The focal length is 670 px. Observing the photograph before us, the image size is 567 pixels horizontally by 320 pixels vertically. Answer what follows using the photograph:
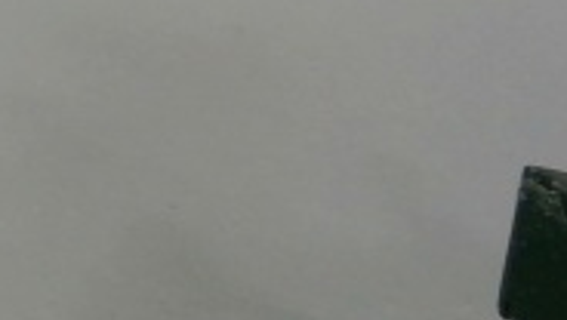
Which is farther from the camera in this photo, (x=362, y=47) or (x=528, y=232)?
(x=362, y=47)

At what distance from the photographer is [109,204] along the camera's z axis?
0.480 feet

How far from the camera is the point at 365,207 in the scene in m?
0.15

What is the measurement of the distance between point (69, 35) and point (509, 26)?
115mm

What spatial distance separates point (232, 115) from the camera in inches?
6.43

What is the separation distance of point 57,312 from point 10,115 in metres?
0.05

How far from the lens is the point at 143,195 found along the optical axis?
0.15 meters

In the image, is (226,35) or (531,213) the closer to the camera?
(531,213)

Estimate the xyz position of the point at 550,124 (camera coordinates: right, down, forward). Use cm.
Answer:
(6.1, -0.8, 17.3)

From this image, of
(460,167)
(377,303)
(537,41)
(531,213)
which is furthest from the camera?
(537,41)

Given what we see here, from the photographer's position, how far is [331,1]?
18.7cm

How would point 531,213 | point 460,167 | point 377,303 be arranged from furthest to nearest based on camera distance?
1. point 460,167
2. point 377,303
3. point 531,213

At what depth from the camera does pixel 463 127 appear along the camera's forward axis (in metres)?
0.17

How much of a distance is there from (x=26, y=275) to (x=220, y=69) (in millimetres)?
71

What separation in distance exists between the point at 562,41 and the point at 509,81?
0.069 feet

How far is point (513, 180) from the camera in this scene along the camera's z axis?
163mm

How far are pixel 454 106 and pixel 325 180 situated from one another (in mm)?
39

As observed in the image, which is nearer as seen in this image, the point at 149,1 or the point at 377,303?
the point at 377,303

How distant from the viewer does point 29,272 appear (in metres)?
0.14

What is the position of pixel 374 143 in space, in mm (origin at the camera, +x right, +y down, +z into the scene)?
(20, -4, 164)

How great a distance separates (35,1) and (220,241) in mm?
88

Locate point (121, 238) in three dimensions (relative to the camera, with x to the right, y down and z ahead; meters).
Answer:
(-0.035, 0.017, 0.142)

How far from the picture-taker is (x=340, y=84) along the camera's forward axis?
17.2 cm
